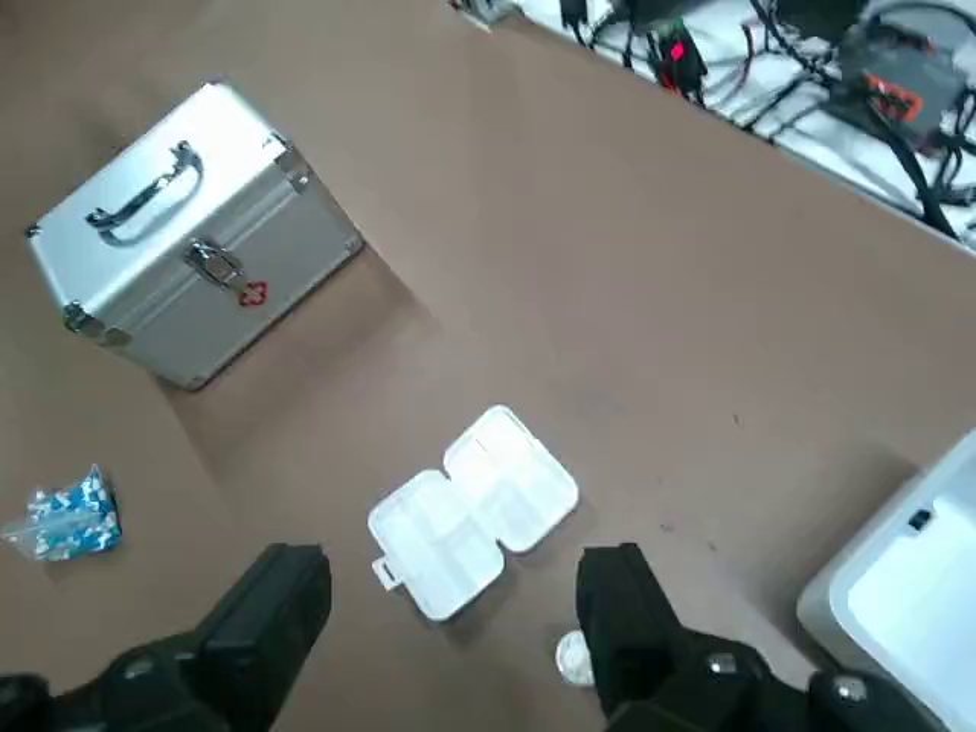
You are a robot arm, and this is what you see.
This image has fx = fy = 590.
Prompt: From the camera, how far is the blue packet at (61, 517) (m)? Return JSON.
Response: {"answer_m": 0.562}

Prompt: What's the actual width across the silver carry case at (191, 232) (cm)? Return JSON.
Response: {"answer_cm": 24.4}

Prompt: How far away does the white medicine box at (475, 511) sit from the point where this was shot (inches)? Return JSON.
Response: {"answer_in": 18.9}

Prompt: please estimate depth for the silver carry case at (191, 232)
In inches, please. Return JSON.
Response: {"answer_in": 19.8}

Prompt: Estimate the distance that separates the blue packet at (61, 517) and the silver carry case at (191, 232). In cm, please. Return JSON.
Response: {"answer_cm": 30.9}

